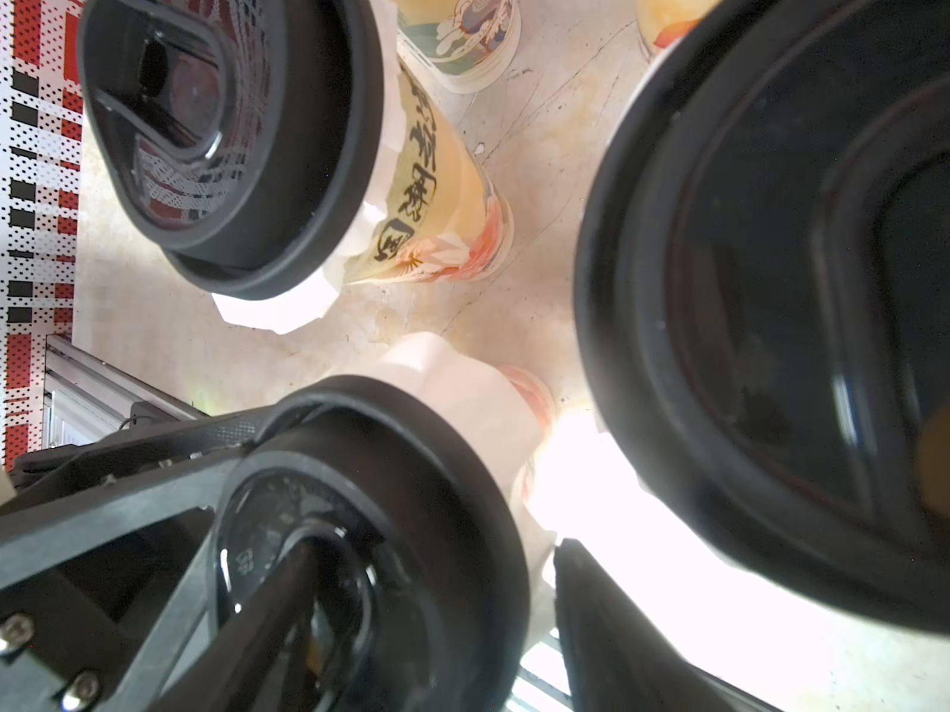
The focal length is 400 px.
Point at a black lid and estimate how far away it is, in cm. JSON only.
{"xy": [236, 92], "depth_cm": 7.7}
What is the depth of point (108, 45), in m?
0.089
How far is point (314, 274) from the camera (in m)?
0.099
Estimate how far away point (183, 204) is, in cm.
8.8
